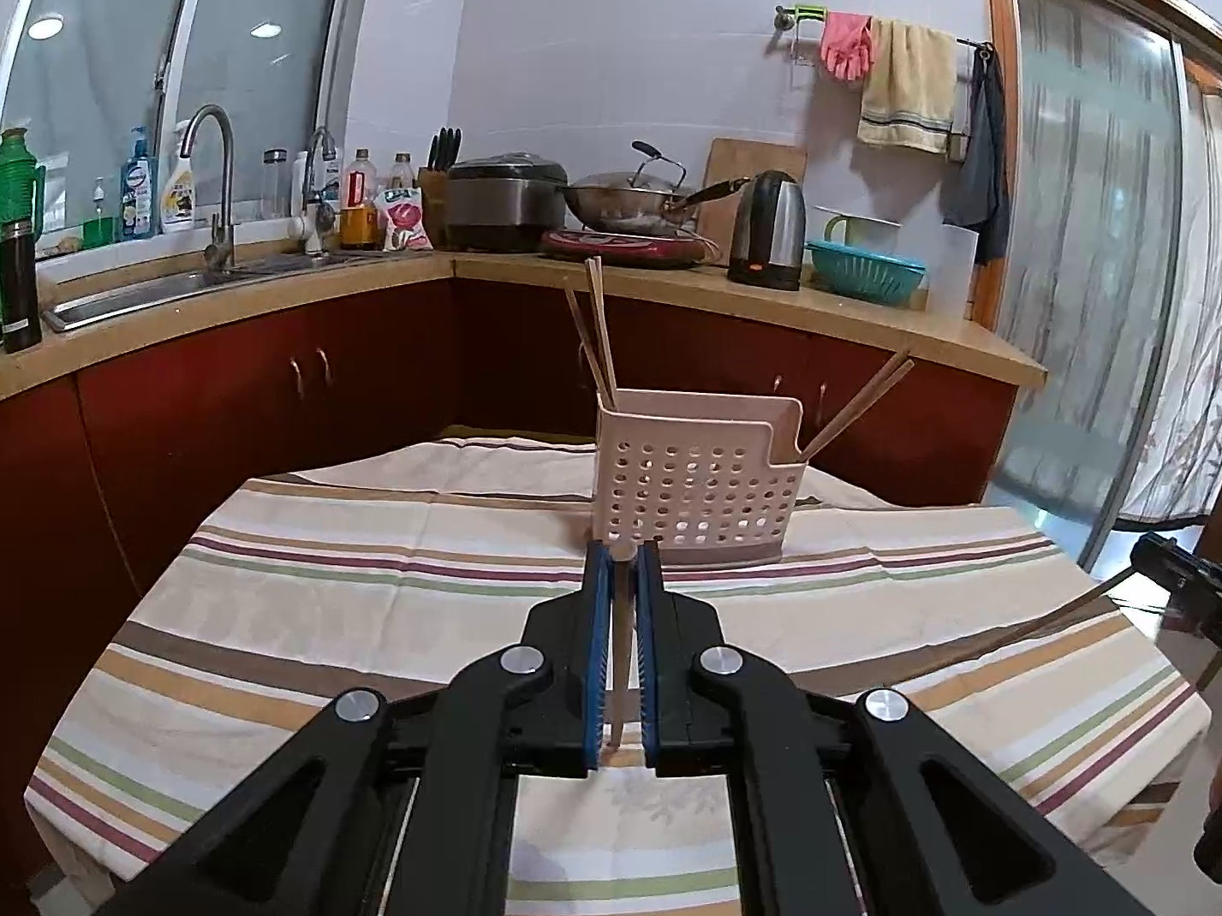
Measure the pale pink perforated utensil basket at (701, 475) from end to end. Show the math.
Real span: about 15.4 cm
Endpoints: (695, 564), (703, 393)
Span in pixels = sqrt((703 - 695)^2 + (564 - 393)^2) = 171 px
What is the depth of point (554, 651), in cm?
8.0
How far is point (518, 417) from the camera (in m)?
1.10
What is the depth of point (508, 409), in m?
1.10
